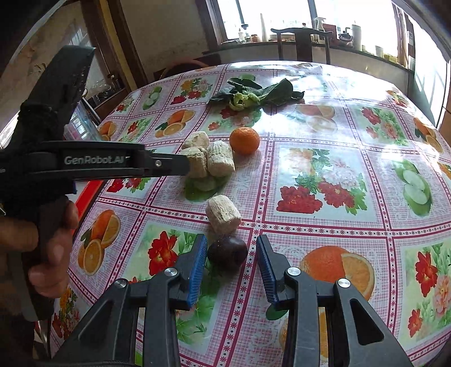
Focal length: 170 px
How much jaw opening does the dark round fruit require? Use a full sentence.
The span of the dark round fruit from edge to edge is 2.6 centimeters.

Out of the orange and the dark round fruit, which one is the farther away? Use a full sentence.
Of the orange and the dark round fruit, the one with the larger depth is the orange.

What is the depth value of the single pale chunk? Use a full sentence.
Relative to the camera, the single pale chunk sits at a depth of 12.8 centimeters.

